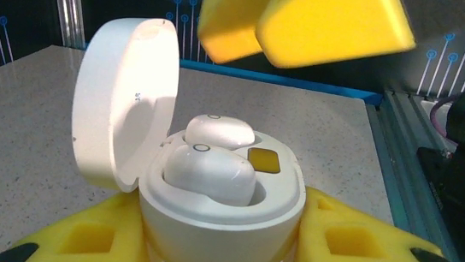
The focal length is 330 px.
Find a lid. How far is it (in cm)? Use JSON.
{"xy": [130, 84], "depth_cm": 8.4}
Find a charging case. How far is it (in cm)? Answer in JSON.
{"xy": [212, 241], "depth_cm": 6.3}
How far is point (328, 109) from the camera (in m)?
0.585
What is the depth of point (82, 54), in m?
0.747
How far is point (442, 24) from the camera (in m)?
0.089
